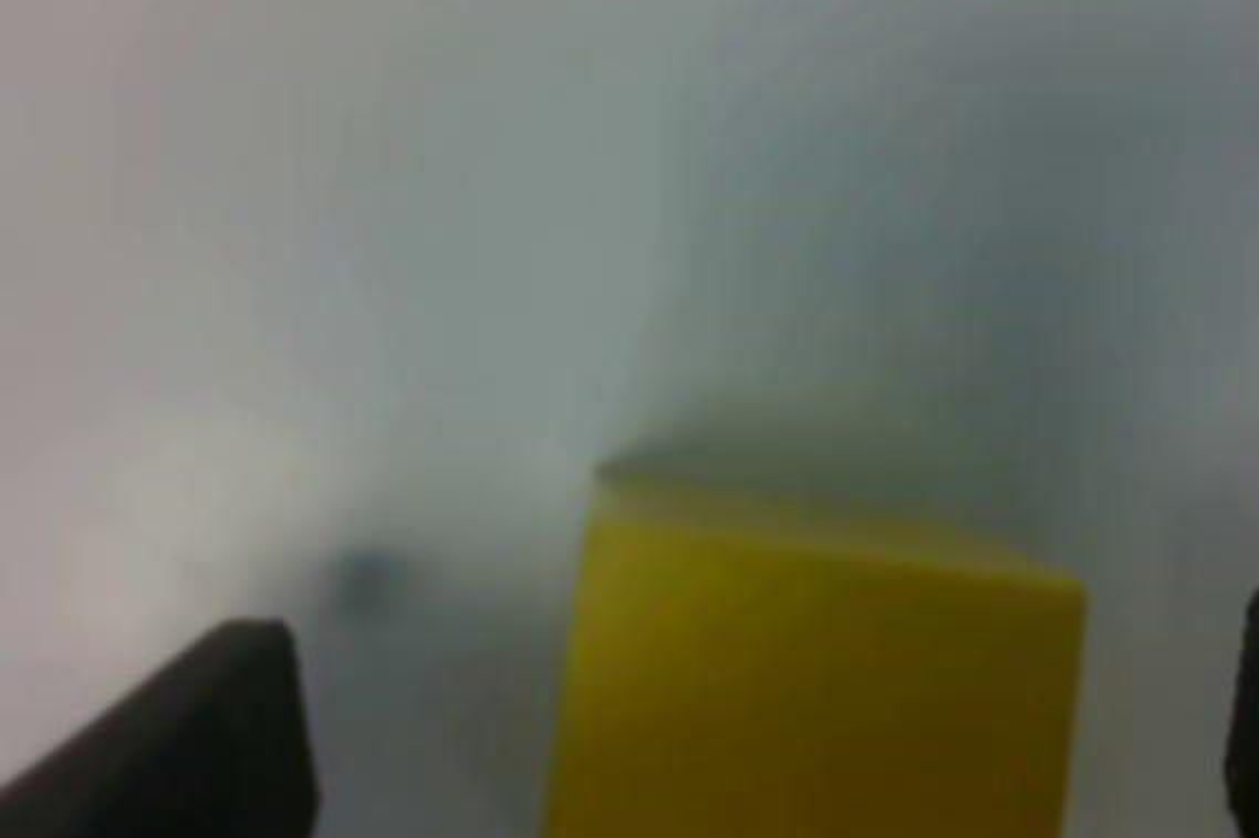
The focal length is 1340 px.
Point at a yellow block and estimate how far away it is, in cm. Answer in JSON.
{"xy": [804, 684], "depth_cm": 10.3}
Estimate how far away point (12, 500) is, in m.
0.14
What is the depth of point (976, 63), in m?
0.15
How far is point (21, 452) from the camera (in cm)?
13.7
